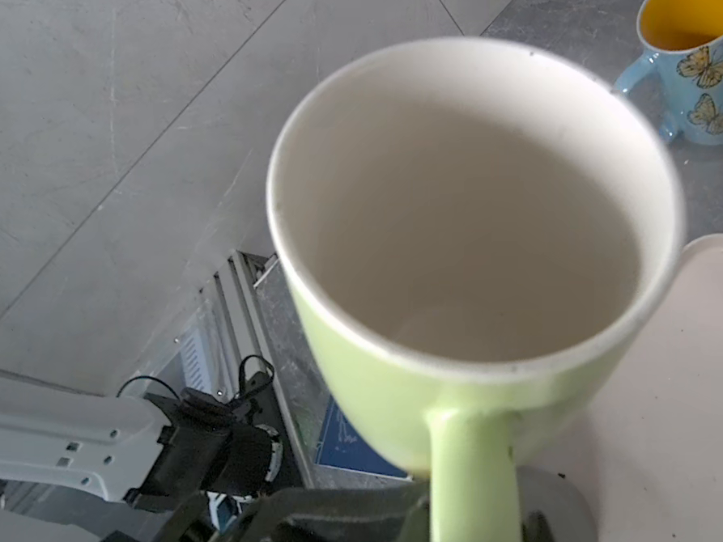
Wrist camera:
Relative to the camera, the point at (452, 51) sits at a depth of 0.12m.
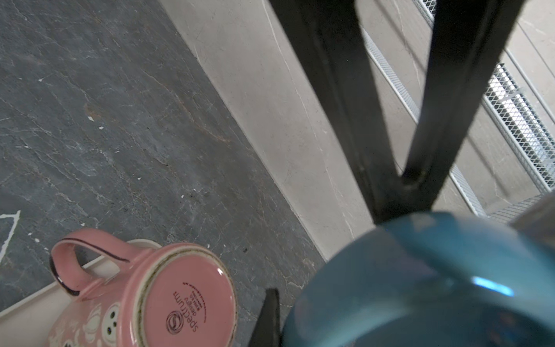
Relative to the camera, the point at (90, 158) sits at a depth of 0.31m.
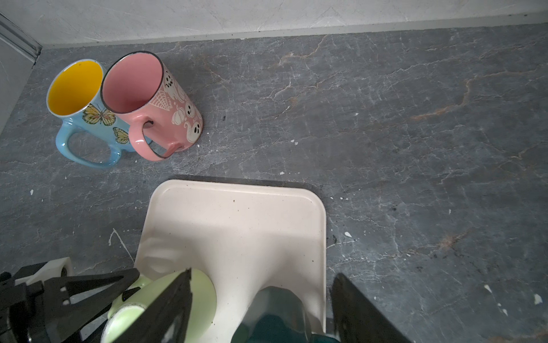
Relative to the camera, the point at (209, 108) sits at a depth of 0.35m.
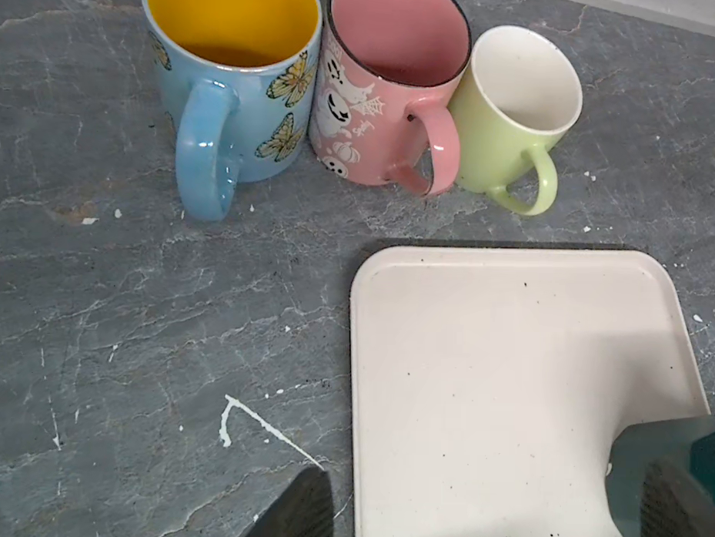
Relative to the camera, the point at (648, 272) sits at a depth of 0.40m.
